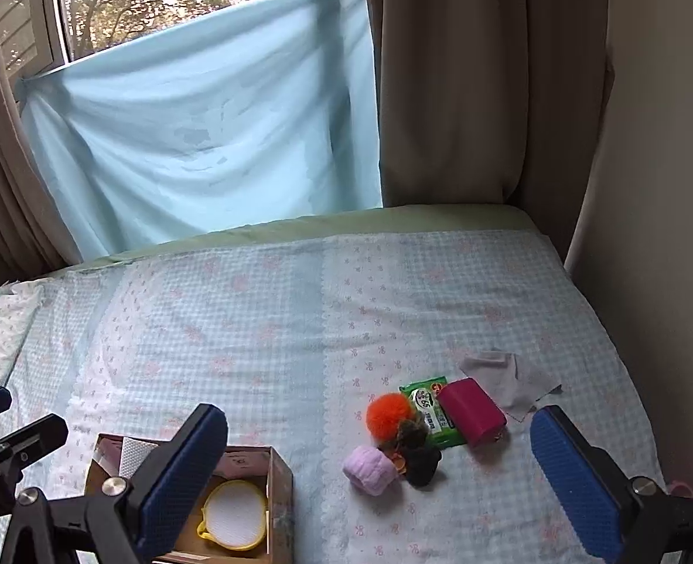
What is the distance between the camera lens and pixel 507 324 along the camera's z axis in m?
0.615

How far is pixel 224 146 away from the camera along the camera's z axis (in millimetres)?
1030

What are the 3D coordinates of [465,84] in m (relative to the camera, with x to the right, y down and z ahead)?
(0.259, -0.455, 0.698)

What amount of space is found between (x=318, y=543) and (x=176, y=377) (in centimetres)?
41.3

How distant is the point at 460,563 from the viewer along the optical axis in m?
0.344

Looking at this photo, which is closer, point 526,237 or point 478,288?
point 478,288

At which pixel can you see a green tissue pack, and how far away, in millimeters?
(432, 410), 510 millimeters

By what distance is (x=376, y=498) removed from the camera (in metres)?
0.438

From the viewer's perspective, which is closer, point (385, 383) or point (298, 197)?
point (385, 383)

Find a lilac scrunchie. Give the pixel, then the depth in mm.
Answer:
[371, 470], 417 mm

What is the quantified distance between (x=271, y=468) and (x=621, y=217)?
0.888m

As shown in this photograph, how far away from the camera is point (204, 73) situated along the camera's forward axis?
869 mm

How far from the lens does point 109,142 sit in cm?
96.7

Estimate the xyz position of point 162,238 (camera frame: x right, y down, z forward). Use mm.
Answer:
(-711, -176, 1252)

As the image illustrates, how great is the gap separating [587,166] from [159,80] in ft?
4.075

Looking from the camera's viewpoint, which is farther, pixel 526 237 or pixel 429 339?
pixel 526 237

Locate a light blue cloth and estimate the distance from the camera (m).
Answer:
[212,129], 0.987 m

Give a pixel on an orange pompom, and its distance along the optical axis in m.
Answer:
[388, 413], 0.472 m

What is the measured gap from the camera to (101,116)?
90.2 cm

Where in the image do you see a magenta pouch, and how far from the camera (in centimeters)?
(473,411), 46.3 centimeters

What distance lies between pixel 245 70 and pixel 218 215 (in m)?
0.512

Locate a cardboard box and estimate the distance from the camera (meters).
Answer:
(283, 498), 0.407 meters

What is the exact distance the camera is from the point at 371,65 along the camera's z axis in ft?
2.890
